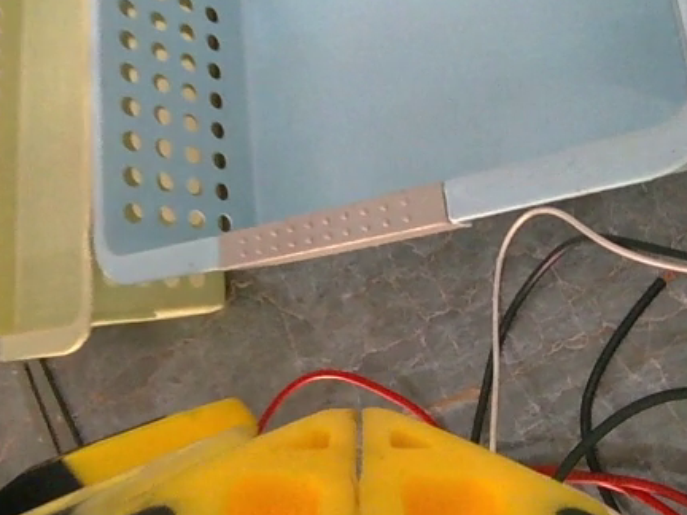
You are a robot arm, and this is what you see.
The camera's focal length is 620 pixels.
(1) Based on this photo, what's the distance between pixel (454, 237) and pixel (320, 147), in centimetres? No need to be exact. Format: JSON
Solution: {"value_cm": 8}
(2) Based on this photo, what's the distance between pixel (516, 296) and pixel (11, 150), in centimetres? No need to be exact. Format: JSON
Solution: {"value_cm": 36}
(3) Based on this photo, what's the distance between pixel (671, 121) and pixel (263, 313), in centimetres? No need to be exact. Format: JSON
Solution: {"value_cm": 21}
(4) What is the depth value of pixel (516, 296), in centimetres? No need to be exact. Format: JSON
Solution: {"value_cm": 23}
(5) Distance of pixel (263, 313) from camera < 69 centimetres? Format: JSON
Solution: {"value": true}
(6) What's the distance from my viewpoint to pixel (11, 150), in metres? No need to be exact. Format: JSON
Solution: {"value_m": 0.42}
